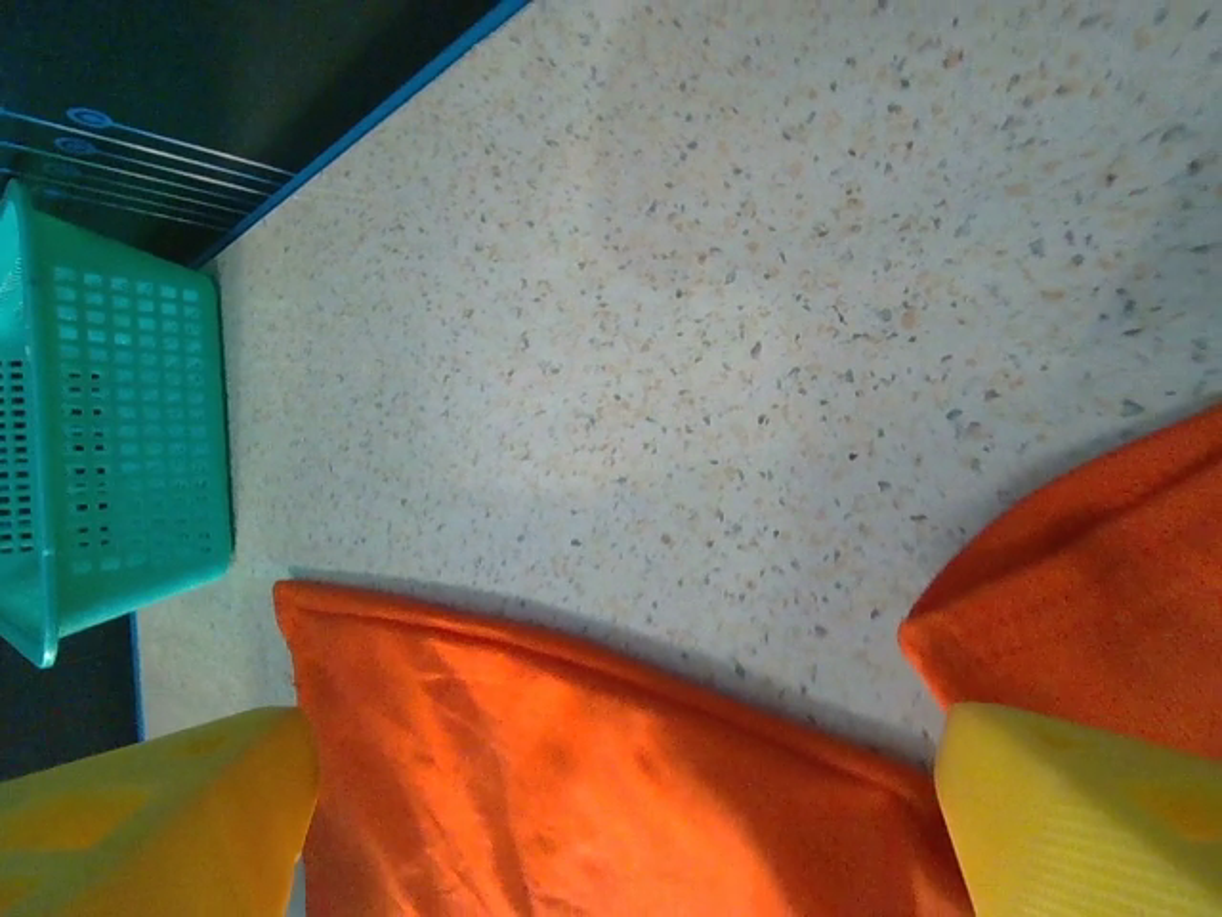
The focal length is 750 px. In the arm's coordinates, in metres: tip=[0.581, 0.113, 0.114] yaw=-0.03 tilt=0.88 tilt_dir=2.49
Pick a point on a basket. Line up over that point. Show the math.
Basket: pixel (105, 457)
Spot straight below the gripper: (912, 632)
Offset right in the image ≈ -0.421 m
Offset up in the image ≈ 0.043 m
Image right, in the arm's axes = (cos(yaw), sin(yaw)) = (cos(-0.03), sin(-0.03)) = (1.000, -0.030)
Image up, in the arm's axes = (-sin(yaw), cos(yaw)) = (0.030, 1.000)
Move = offset right · image right + offset up · image up = -0.421 · (1.000, -0.030) + 0.043 · (0.030, 1.000) = (-0.420, 0.056) m
Target = tip + move = (0.581, 0.113) + (-0.420, 0.056) = (0.161, 0.169) m
Length of the move = √((-0.420)² + 0.056²) = 0.424 m
Already lined up (within 0.02 m)? 0.424 ≥ 0.02, so no
